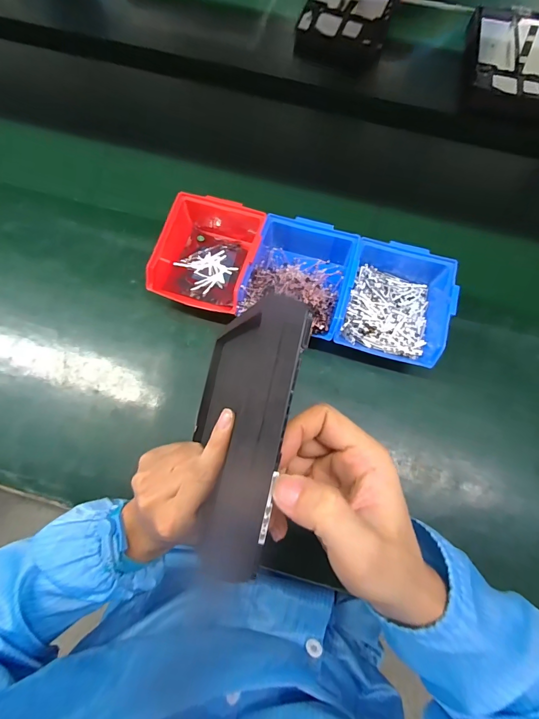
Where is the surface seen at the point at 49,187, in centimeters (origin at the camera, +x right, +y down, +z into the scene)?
(-33.5, -26.3, 53.2)

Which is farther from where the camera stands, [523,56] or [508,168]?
[508,168]

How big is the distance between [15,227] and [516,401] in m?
0.72

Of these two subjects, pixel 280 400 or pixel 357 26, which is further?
pixel 357 26

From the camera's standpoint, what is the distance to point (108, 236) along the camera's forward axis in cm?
49.3

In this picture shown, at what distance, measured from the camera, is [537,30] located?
64.2 centimetres

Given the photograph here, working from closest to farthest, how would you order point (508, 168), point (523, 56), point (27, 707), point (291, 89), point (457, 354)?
point (27, 707)
point (457, 354)
point (523, 56)
point (508, 168)
point (291, 89)

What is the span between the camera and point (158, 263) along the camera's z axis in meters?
0.43

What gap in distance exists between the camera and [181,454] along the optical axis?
0.931ft

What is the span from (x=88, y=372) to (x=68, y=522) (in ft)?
0.61

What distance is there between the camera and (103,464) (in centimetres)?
41.1

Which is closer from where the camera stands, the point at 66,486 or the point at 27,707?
the point at 27,707

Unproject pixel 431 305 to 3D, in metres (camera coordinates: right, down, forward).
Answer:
(0.211, -0.071, 0.455)

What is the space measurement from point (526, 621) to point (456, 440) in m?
0.19

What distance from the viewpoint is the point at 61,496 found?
1.327 ft

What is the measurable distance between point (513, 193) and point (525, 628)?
870mm

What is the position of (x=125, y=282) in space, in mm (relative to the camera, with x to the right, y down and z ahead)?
(-197, -106, 480)

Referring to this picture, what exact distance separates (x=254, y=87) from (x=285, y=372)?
1.18 m

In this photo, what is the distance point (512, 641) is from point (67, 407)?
1.573 feet

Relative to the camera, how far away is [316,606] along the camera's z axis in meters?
0.45

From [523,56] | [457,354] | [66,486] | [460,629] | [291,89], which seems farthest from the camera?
[291,89]

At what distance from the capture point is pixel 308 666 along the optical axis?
38.4 centimetres

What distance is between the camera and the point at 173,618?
39.1cm
